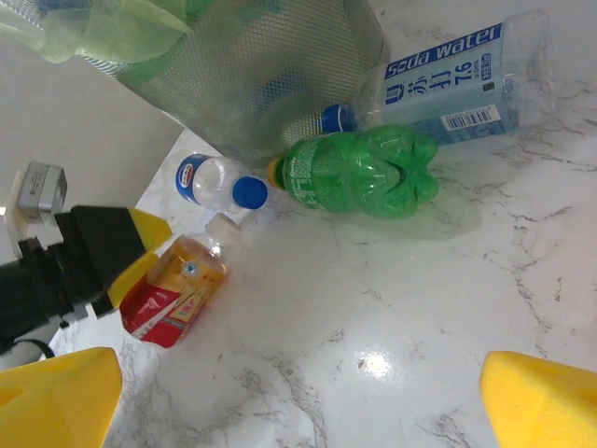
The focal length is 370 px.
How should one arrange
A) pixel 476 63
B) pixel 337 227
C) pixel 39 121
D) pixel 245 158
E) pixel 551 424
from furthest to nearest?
pixel 39 121 > pixel 245 158 > pixel 337 227 > pixel 476 63 > pixel 551 424

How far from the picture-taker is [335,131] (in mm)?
301

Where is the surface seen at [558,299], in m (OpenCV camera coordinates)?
(0.131, 0.036, 0.184)

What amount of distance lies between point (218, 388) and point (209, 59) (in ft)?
0.83

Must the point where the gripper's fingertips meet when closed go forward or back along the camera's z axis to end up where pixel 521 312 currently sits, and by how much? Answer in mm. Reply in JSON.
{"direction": "forward", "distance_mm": 98}

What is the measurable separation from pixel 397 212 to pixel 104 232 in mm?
199

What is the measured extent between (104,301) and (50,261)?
0.325ft

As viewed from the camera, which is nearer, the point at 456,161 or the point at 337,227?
the point at 456,161

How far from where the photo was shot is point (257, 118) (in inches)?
12.40

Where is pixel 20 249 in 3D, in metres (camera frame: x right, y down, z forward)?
(-0.188, 0.015, 0.245)

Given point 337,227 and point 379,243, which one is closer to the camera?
point 379,243

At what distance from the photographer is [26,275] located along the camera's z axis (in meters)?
0.24

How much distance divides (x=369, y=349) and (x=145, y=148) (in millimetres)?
571

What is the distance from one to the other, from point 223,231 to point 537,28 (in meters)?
0.31

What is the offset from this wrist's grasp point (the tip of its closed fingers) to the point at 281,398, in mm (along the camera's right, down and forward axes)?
(-13, 84, 163)

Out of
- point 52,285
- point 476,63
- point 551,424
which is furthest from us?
point 52,285

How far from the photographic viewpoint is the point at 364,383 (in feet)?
0.74

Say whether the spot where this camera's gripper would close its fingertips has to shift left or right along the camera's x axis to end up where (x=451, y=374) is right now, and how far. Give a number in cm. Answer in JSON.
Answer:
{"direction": "right", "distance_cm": 8.2}

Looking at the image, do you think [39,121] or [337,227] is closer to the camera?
[337,227]

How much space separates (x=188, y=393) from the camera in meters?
0.32

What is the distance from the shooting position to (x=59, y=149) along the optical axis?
22.33 inches

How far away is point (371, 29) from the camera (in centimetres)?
32.8

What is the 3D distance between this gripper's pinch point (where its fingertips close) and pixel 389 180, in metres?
0.15

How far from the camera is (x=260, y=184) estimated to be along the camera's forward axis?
0.35 meters

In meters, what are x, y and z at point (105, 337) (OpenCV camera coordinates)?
(-0.238, 0.136, 0.450)

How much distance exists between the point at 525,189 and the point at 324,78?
0.572 feet

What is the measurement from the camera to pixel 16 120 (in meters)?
0.53
